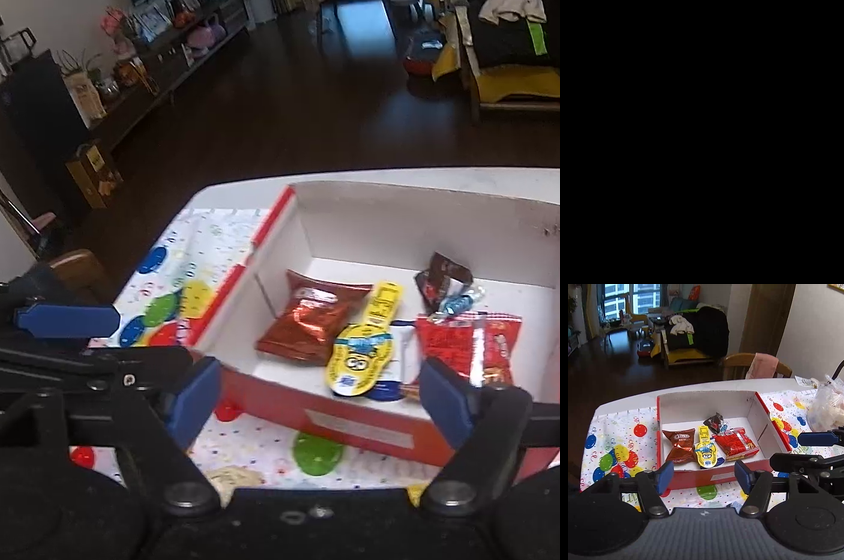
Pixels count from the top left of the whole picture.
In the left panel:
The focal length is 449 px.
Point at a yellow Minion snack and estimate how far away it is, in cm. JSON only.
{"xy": [365, 351], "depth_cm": 38.9}
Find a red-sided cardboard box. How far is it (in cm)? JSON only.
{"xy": [368, 429], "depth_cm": 30.2}
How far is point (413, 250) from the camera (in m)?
0.46
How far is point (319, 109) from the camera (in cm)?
244.1
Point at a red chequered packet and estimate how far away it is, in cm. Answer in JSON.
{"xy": [464, 348], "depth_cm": 36.4}
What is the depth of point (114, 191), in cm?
229.6
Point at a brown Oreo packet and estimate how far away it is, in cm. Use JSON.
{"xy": [310, 324], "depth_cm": 40.6}
